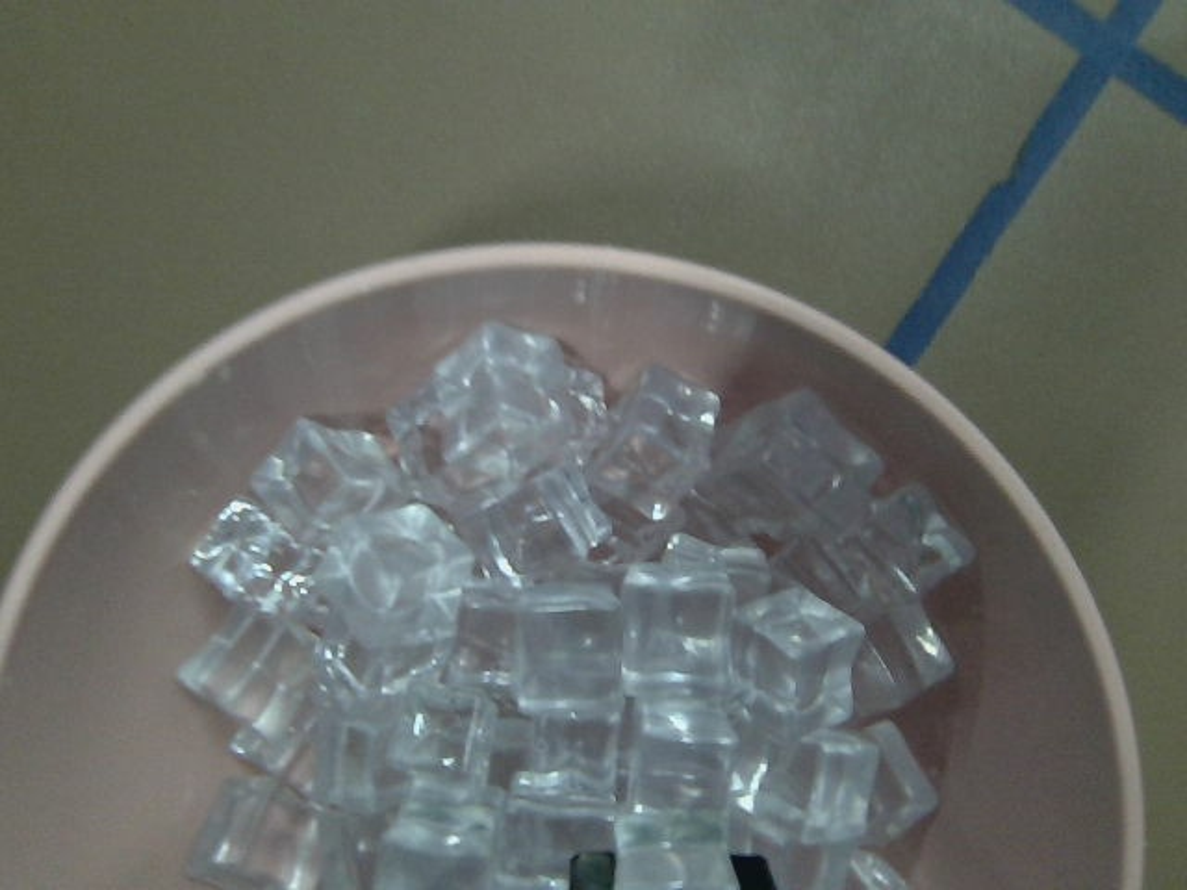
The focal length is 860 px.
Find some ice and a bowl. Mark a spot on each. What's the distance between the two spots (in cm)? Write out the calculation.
Ice: at (677, 610), depth ~ 17.8 cm
Bowl: at (114, 761), depth ~ 17.9 cm
Offset in the image plane ~ 12.2 cm
Depth offset = 17.9 - 17.8 = 0.1 cm
Total distance = sqrt(offset in the image plane**2 + depth offset**2) = sqrt(12.2**2 + 0.1**2) = 12.2 cm
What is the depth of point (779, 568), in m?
0.19
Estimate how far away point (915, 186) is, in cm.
23.4
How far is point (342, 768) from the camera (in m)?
0.19
